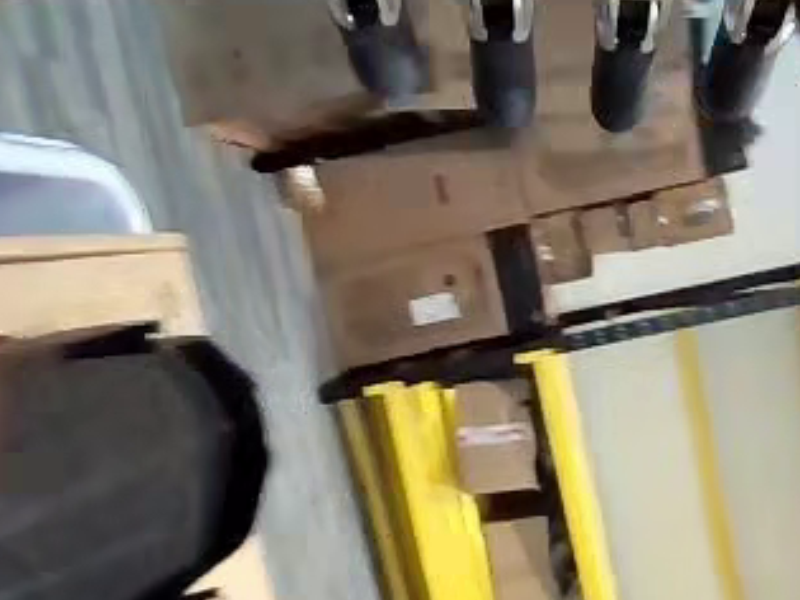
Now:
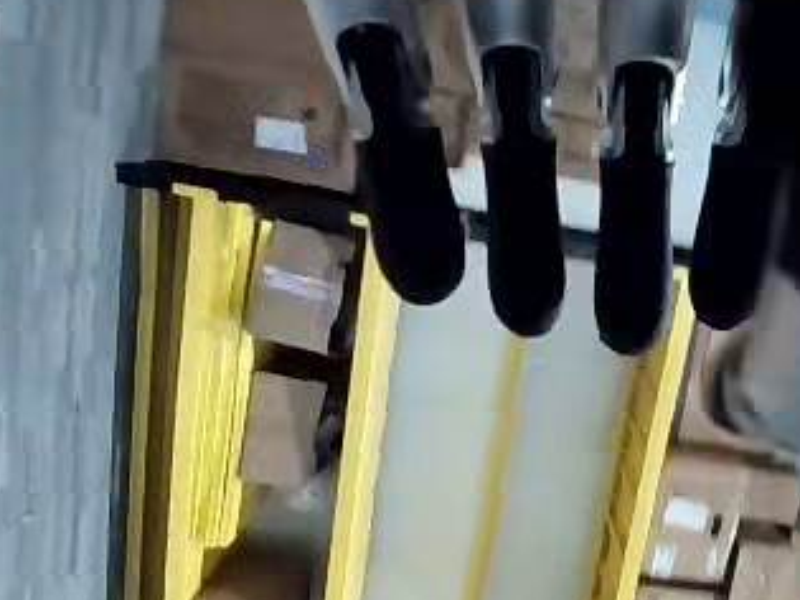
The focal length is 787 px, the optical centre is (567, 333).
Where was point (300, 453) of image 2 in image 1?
[544, 588]
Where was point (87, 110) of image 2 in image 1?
[281, 358]
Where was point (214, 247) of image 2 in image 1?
[414, 428]
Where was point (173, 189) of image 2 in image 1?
[365, 392]
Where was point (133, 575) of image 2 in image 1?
out of view
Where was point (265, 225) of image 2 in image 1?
[448, 393]
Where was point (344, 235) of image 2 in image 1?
[515, 376]
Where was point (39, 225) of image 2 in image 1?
[275, 468]
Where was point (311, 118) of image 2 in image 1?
[452, 284]
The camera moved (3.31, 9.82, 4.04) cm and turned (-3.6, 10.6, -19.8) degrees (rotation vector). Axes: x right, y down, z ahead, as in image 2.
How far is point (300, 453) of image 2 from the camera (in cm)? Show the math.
Same point in image 1: (544, 588)
Lens distortion: small
With the camera's turn undone = (544, 588) rotated by (3.6, -10.6, 19.8) degrees = (321, 494)
Parallax in y = 494 - 453 = 41 px
Pixels from centre = 494 - 333 = 161 px
Depth = (focal length · move down - pixels from centre · move ahead) / parallax = (787 · 9.82 - 161 · 4.04) / 41 = (7728.34 - 650.44) / 41 = 7077.9 / 41 = 172.6 cm
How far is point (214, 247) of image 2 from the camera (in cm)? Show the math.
Same point in image 1: (414, 428)
Lens distortion: small
With the camera's turn undone = (414, 428) rotated by (3.6, -10.6, 19.8) degrees = (243, 297)
Parallax in y = 297 - 247 = 50 px
Pixels from centre = 297 - 333 = -36 px
Depth = (focal length · move down - pixels from centre · move ahead) / parallax = (787 · 9.82 - (-36) · 4.04) / 50 = (7728.34 - (-145.44)) / 50 = 7873.78 / 50 = 157.5 cm
